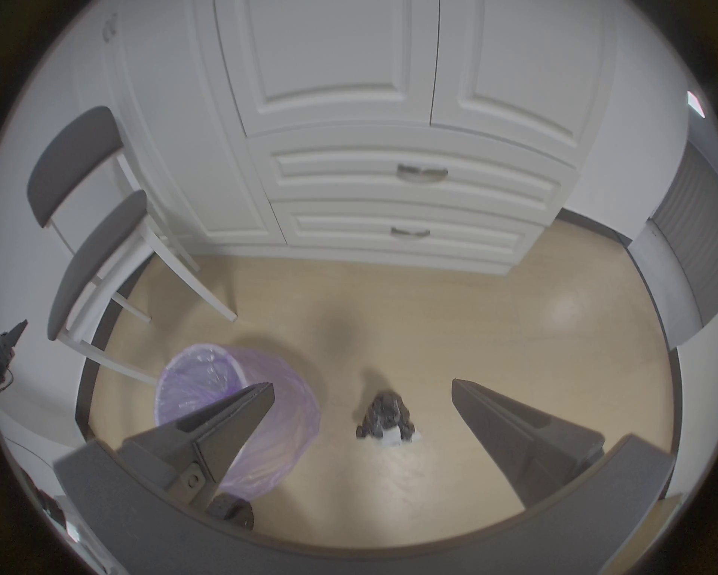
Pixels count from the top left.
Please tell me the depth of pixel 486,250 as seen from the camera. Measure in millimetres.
531 mm
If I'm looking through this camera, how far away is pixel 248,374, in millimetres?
266 mm
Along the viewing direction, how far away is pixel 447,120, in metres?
0.277 m
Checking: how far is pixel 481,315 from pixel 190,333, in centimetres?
99.2 cm
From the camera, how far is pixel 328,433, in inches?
15.7 in
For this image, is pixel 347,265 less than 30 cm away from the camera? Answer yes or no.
no
